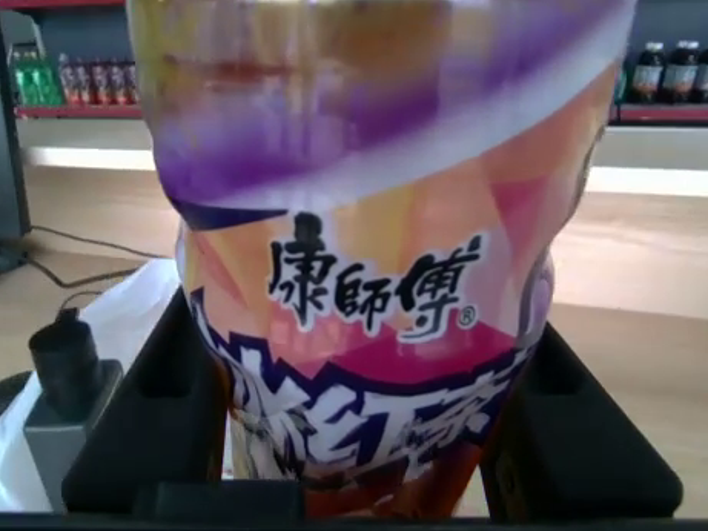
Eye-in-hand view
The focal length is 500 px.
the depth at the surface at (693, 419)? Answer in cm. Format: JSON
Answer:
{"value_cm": 38.2}
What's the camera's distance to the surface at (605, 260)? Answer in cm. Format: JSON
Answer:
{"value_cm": 49.1}
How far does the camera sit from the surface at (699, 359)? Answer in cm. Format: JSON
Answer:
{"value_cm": 44.2}
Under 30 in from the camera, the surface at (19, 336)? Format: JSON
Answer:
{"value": true}
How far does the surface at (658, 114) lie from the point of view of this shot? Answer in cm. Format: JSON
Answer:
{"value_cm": 163.8}
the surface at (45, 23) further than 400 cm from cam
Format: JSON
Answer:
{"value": false}
